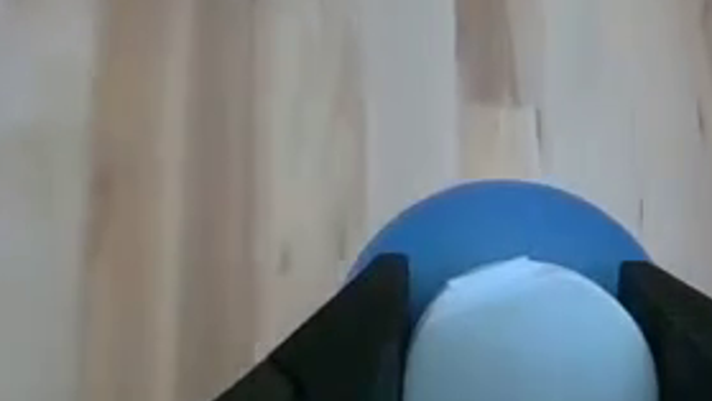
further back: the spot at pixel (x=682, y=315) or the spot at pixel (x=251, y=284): The spot at pixel (x=251, y=284).
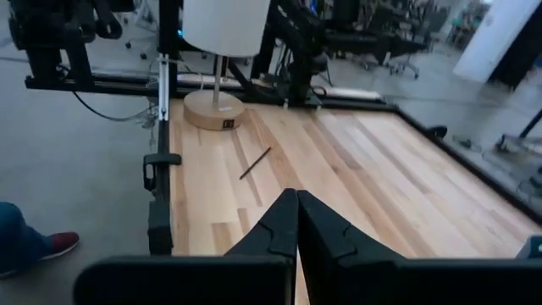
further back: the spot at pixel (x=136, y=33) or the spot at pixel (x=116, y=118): The spot at pixel (x=136, y=33).
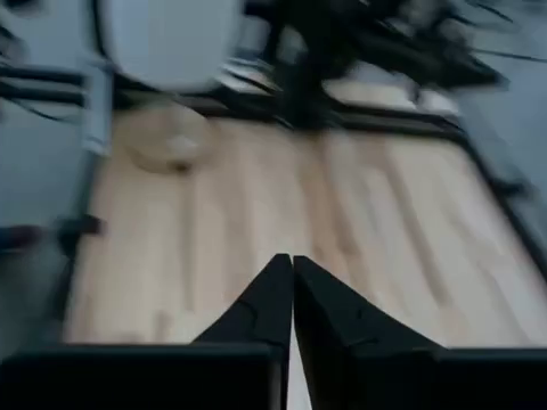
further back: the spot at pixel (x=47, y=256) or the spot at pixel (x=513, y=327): The spot at pixel (x=47, y=256).
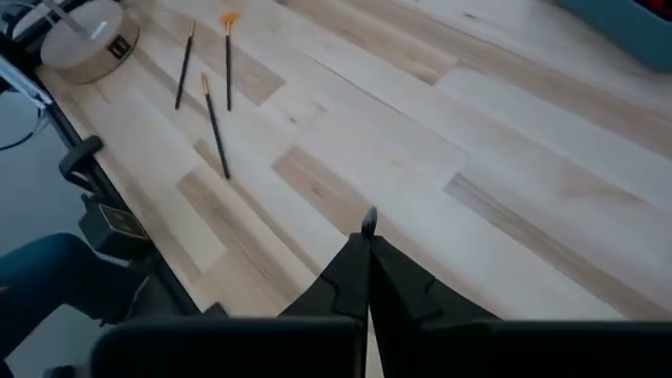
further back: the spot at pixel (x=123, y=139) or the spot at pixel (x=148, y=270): The spot at pixel (x=123, y=139).
